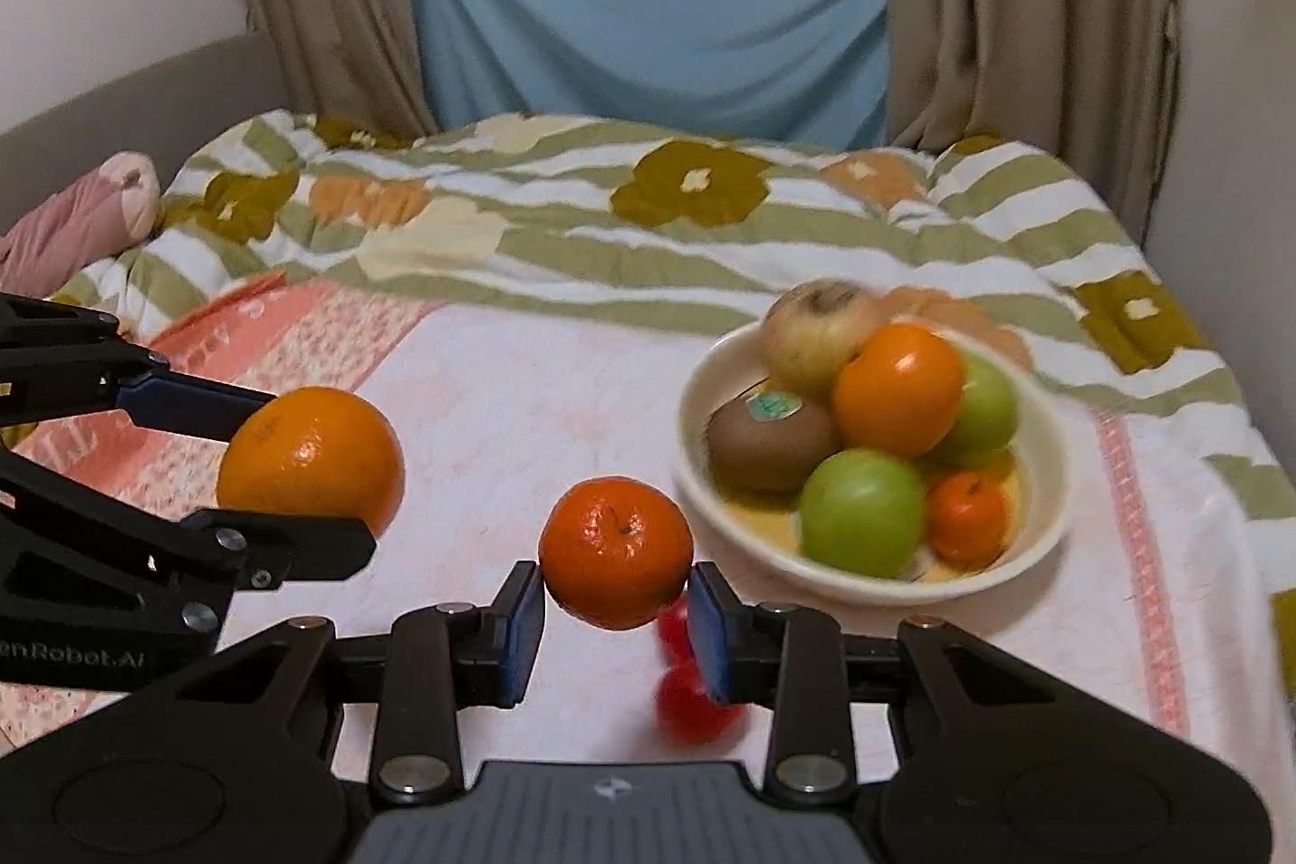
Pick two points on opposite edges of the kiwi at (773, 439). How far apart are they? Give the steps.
Actual size ≈ 4.6 cm
Endpoints: (768, 494), (779, 391)
Apparent size = √((779 - 768)² + (494 - 391)²) = 104 px
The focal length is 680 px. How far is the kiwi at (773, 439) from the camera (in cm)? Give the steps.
Depth = focal length × actual size / apparent size = 680 × 4.6 / 104 = 30.1 cm
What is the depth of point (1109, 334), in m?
0.679
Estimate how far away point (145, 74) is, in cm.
104.6
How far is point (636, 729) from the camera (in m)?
0.225
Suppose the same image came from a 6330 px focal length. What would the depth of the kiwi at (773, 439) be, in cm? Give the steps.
Depth = focal length × actual size / apparent size = 6330 × 4.6 / 104 = 280.0 cm
